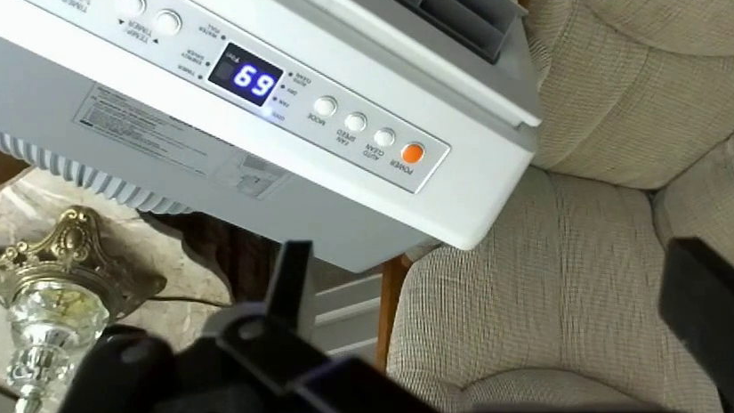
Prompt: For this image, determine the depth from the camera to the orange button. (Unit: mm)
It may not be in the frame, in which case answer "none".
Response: 485 millimeters

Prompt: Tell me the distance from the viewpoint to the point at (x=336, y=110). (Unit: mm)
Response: 453 millimeters

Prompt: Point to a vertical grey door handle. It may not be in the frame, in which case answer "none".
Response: none

